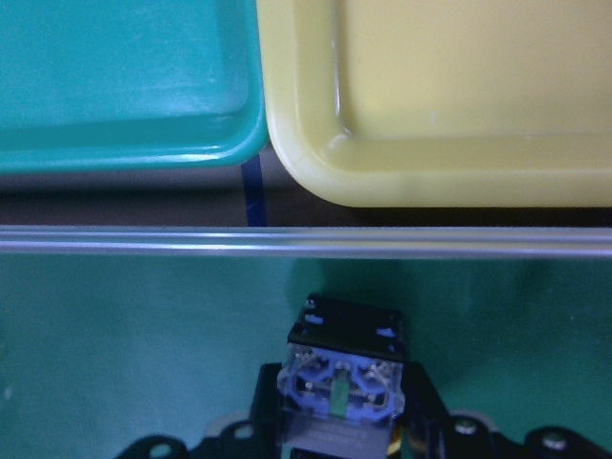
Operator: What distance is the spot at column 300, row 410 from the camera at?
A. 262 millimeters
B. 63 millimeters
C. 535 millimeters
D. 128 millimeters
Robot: D
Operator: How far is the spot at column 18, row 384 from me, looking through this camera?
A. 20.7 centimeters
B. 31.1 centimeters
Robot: A
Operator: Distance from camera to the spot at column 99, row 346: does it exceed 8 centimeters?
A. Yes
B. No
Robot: A
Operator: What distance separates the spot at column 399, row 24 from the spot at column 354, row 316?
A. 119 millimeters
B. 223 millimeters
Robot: A
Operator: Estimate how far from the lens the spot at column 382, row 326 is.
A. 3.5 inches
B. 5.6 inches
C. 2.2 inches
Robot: B
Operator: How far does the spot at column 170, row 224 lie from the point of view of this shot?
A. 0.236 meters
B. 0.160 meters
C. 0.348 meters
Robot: A
